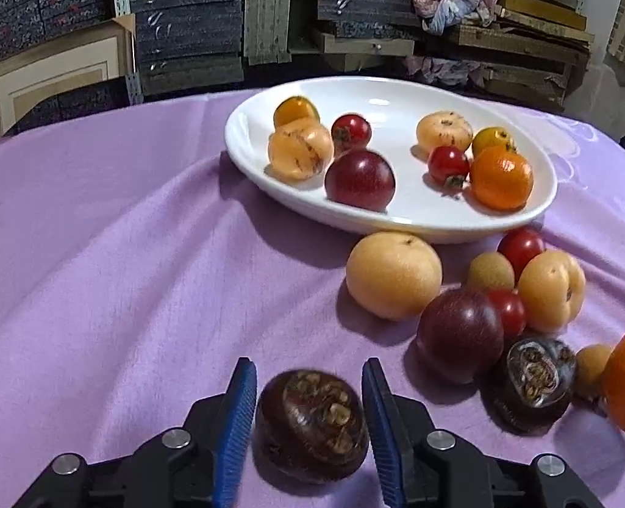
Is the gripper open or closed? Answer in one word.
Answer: Open
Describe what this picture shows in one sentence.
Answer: A gripper with blue-lined fingers is positioned around a dark brown round item on a purple cloth, with assorted small fruits lying nearby and on a white dish.
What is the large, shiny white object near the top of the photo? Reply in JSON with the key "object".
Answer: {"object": "plate"}
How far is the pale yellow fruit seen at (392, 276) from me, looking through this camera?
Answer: Approximately 0.157m
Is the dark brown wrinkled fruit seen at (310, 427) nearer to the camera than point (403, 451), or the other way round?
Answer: Point (403, 451)
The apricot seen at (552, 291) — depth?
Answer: Approximately 0.157m
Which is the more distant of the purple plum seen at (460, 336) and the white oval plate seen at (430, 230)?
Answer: The white oval plate
